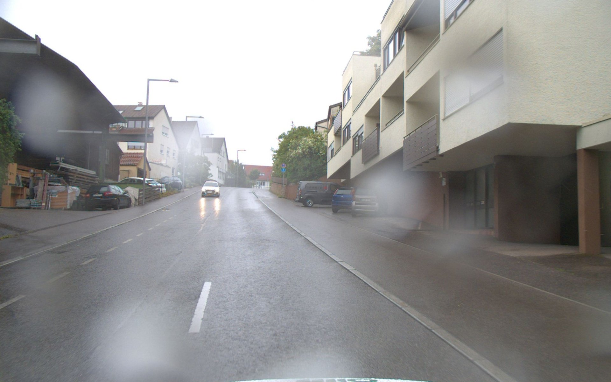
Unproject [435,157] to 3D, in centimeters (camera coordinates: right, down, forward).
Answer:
(407, -95, 1673)

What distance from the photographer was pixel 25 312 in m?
6.40

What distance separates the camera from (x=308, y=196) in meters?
37.6

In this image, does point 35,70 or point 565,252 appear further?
point 35,70

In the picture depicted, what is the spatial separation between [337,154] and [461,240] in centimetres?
2542

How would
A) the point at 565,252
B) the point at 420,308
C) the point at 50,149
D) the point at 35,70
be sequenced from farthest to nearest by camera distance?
the point at 50,149 → the point at 35,70 → the point at 565,252 → the point at 420,308

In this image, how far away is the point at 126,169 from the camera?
5261 cm

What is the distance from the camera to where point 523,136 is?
13.2 metres

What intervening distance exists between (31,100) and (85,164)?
7018 mm

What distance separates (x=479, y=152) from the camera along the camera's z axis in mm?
15805

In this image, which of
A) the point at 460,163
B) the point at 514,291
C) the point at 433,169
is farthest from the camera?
the point at 433,169

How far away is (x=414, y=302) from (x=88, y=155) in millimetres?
40536

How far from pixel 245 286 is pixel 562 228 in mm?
12072

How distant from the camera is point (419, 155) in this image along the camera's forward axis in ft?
67.0

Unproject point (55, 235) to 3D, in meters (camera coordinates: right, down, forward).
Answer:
(-7.75, 1.37, 15.63)

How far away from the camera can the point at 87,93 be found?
35658mm

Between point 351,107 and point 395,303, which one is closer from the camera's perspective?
point 395,303

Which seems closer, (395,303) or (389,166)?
(395,303)

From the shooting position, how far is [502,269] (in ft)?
32.9

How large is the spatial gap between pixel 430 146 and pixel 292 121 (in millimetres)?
44883

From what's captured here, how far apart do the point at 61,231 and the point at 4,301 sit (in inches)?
404

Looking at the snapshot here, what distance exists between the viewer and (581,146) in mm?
11960

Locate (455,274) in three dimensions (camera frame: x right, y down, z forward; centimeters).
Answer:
(262, 150, 929)
